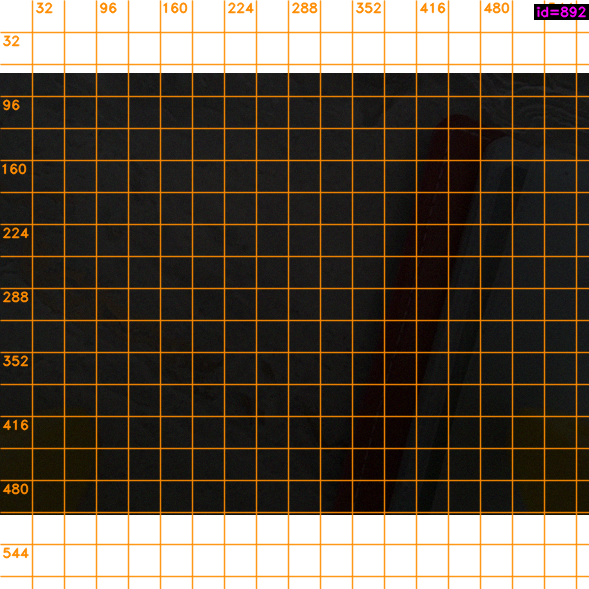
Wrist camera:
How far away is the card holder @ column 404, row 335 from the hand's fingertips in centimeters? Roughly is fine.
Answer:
3 cm.
